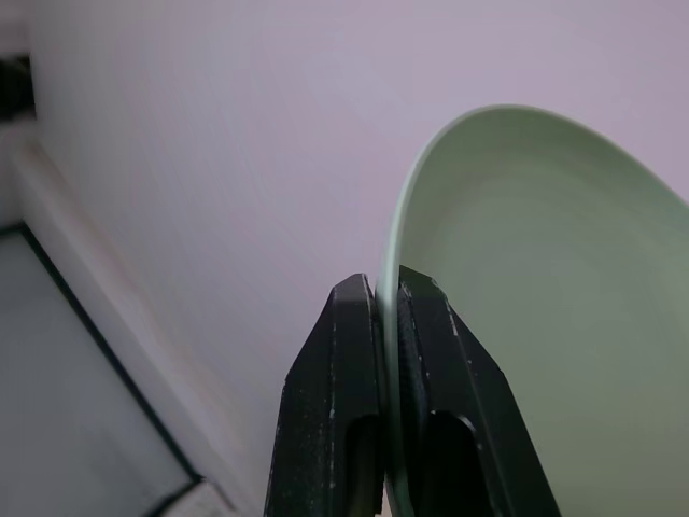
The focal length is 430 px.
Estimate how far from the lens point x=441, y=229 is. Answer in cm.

12.1 cm

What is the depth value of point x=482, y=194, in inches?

5.3 in

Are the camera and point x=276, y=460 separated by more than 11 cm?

No

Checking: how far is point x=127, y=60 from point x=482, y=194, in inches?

38.1 in

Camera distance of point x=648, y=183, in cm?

17.4 cm

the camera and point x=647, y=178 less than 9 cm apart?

No

